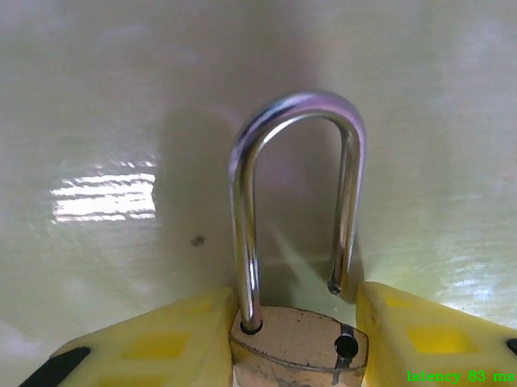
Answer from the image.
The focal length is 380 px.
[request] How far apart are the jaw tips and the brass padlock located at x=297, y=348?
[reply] 15 mm.
